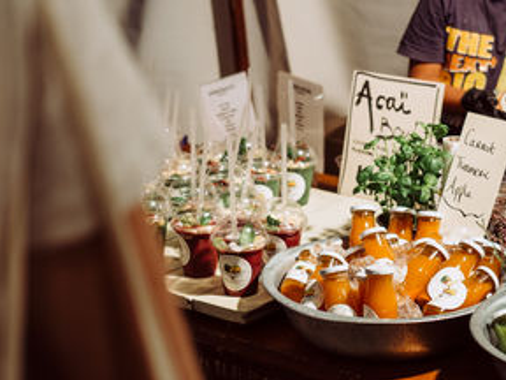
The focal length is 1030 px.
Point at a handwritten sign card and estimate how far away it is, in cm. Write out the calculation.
Location: (383, 116)
Edge pixels: (338, 190), (419, 80)
Span in pixels = √((419 − 338)² + (190 − 80)²) = 137 px
True span ≈ 34.0 cm
Depth = focal length × true span ÷ span in pixels = 1030 × 34.0 ÷ 137 = 255.6 cm
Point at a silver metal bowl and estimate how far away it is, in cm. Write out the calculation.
Location: (366, 328)
Edge pixels: (264, 287), (461, 343)
Span in pixels = √((461 − 264)² + (343 − 287)²) = 205 px
True span ≈ 36.7 cm
Depth = focal length × true span ÷ span in pixels = 1030 × 36.7 ÷ 205 = 184.4 cm
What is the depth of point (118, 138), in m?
0.951
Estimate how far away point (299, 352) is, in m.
1.919
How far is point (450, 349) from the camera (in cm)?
191.3
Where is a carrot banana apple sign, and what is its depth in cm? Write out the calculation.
Location: (475, 175)
Edge pixels: (457, 234), (492, 118)
Span in pixels = √((492 − 457)² + (234 − 118)²) = 121 px
True span ≈ 25.8 cm
Depth = focal length × true span ÷ span in pixels = 1030 × 25.8 ÷ 121 = 219.6 cm
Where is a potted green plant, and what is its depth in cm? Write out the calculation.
Location: (406, 168)
Edge pixels: (354, 192), (447, 129)
Span in pixels = √((447 − 354)² + (192 − 129)²) = 112 px
True span ≈ 24.5 cm
Depth = focal length × true span ÷ span in pixels = 1030 × 24.5 ÷ 112 = 225.3 cm
